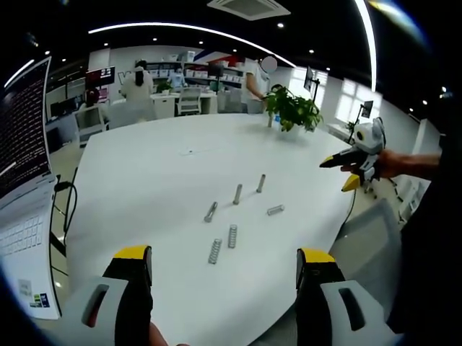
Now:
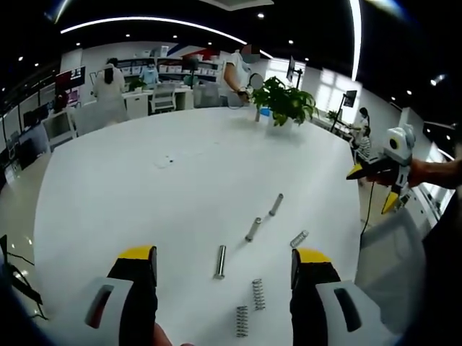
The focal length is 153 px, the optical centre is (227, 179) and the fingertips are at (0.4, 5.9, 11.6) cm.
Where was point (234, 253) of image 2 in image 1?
[222, 209]
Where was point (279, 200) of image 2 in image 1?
[263, 179]
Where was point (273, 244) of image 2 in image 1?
[253, 209]
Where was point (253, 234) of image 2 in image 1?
[239, 199]
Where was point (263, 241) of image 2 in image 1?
[247, 207]
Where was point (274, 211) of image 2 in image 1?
[260, 189]
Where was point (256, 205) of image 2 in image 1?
[249, 186]
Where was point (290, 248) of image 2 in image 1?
[268, 217]
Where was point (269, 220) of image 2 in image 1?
[255, 195]
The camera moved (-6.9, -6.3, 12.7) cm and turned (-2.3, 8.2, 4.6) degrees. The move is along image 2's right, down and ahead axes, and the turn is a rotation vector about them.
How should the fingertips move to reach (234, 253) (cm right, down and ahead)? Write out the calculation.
In image 1: (222, 209)
Lens distortion: too large to triangulate
Depth: about 23.9 cm
Right of the camera: about 1.1 cm
Down from the camera: about 12.5 cm
From the fingertips = (right, down, depth) - fingertips = (1.1, 12.5, 23.9) - (0.4, 5.9, 11.6) = (0.7, 6.6, 12.3) cm
Is that point where the fingertips would close? no
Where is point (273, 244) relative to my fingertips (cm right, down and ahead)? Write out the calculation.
In image 1: (253, 209)
Lens distortion: too large to triangulate
Depth: about 26.3 cm
Right of the camera: about 8.6 cm
Down from the camera: about 12.2 cm
From the fingertips = (right, down, depth) - fingertips = (8.6, 12.2, 26.3) - (0.4, 5.9, 11.6) = (8.2, 6.3, 14.7) cm
Is that point where the fingertips would close? no
